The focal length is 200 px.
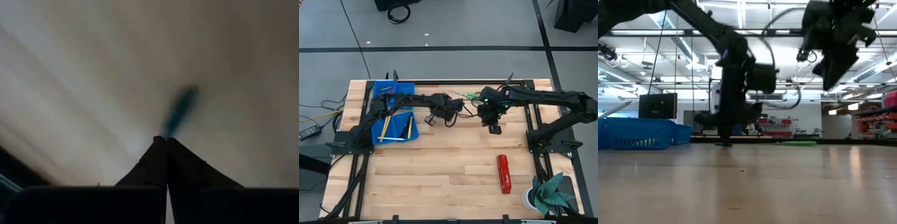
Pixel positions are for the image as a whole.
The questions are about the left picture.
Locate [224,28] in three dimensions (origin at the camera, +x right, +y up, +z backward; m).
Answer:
(0.027, 0.030, -0.073)

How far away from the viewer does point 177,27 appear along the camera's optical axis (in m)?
0.08

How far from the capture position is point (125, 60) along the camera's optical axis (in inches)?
3.69

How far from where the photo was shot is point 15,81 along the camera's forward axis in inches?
4.92

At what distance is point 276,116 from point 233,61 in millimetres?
34

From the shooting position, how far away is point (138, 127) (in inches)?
4.76

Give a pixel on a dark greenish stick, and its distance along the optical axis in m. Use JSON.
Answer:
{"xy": [177, 111], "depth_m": 0.105}

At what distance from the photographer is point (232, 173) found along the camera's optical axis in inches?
4.91

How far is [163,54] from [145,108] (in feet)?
0.11

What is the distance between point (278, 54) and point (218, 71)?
0.071 ft

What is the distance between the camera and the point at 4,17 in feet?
0.32

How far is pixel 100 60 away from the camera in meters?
0.10

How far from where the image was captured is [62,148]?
16.3 centimetres

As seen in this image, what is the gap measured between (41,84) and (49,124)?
0.118 ft

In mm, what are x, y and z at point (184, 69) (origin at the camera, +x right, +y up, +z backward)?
(15, 19, -88)

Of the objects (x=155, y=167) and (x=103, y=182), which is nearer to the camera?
(x=155, y=167)

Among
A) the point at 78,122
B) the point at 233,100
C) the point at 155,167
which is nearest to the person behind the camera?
the point at 155,167

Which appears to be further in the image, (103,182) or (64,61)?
(103,182)
